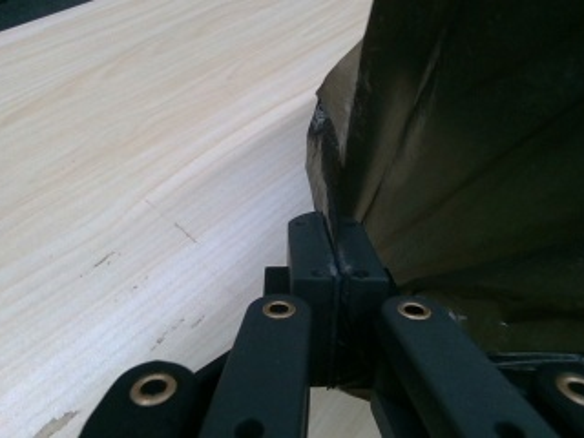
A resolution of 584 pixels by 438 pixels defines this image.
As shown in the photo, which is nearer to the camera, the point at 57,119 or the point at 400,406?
the point at 400,406

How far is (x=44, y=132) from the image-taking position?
0.269 meters

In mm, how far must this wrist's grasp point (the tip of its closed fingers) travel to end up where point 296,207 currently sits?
140

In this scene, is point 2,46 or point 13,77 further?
point 2,46

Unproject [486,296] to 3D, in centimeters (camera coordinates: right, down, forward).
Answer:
(6.3, 2.5, 12.9)

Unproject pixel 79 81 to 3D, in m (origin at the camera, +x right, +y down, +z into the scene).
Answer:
(-0.167, -0.108, 0.304)

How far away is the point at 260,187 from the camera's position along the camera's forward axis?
0.259 meters

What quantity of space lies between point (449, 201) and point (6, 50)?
369 mm

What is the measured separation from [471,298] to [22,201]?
248mm

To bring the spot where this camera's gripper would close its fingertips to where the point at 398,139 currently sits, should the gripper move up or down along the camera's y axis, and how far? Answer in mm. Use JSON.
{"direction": "up", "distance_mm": 32}

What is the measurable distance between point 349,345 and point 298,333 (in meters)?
0.023

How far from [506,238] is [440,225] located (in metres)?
0.021

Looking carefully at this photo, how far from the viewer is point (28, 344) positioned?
187 millimetres

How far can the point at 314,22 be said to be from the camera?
0.389m

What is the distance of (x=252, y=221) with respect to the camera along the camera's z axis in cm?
24.2

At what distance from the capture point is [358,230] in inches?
4.13

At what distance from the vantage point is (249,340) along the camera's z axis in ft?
0.210

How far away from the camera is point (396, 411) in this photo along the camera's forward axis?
69 mm

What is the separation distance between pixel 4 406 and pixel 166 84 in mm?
237

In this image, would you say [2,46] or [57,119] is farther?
[2,46]

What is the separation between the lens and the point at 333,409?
0.184 meters

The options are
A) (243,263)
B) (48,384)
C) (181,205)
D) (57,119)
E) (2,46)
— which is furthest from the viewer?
(2,46)

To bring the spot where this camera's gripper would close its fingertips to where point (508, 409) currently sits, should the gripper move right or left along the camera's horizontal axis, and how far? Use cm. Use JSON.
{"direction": "right", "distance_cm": 1.9}

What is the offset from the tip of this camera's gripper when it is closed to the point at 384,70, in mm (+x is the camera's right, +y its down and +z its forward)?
(20, -52, 8)

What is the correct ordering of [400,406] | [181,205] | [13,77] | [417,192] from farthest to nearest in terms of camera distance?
1. [13,77]
2. [181,205]
3. [417,192]
4. [400,406]

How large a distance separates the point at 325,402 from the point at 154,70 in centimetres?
28.1

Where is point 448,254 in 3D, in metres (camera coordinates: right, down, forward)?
(0.054, 0.012, 0.139)
